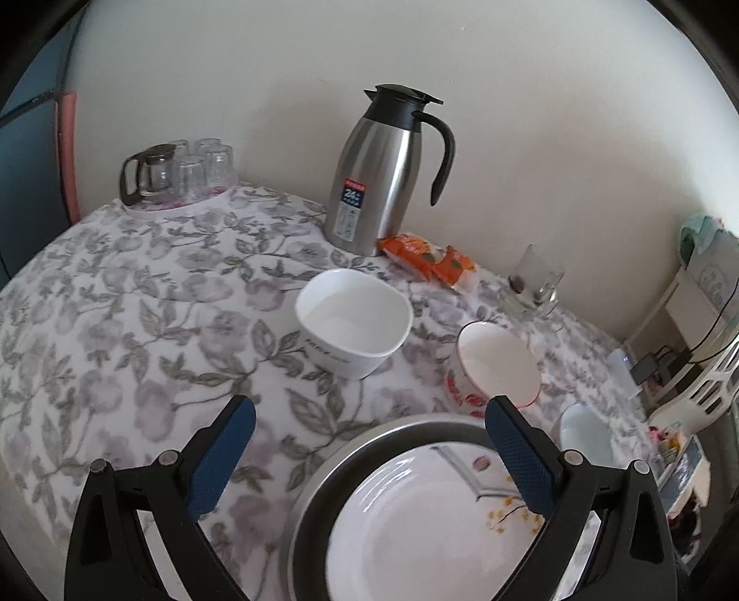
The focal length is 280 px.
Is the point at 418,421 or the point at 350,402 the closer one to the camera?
the point at 418,421

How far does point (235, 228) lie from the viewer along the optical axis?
42.1 centimetres

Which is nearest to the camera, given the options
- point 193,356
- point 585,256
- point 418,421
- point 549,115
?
point 418,421

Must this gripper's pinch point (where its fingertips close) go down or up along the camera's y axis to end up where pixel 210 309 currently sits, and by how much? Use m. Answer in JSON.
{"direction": "up", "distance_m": 0.045}

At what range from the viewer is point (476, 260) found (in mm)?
570

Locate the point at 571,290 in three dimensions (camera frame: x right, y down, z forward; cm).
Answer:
(47.4, -6.4, 53.7)

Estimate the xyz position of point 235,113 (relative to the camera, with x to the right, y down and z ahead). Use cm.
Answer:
(-30.1, -46.6, 46.7)

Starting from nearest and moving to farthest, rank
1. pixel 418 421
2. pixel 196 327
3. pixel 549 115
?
pixel 418 421
pixel 196 327
pixel 549 115

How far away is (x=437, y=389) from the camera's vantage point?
304 millimetres

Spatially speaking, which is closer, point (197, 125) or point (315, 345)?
point (315, 345)

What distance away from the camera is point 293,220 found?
0.479 metres

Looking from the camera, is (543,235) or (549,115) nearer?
(549,115)

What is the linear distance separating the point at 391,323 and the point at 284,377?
0.408ft

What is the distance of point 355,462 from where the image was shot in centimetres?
17.2

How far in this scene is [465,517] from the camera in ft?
0.584

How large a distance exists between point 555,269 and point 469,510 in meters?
0.377

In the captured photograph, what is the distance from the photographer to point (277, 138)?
1.635 feet

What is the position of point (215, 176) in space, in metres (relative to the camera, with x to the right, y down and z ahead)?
(-0.308, -0.284, 0.460)

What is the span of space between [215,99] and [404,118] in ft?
1.622

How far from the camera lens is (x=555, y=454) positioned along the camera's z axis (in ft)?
0.218

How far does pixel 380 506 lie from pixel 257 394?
15.1 cm

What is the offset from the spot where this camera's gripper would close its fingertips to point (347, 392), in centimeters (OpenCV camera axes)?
(-2.0, 3.9, 14.6)

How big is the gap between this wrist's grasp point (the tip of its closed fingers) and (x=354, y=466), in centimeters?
7.4

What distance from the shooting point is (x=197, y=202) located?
44.9 centimetres

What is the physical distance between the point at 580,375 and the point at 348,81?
684 millimetres

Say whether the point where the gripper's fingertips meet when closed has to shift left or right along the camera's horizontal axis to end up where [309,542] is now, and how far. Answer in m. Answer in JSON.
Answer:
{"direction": "left", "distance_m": 0.034}

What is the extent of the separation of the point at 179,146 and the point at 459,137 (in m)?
0.597
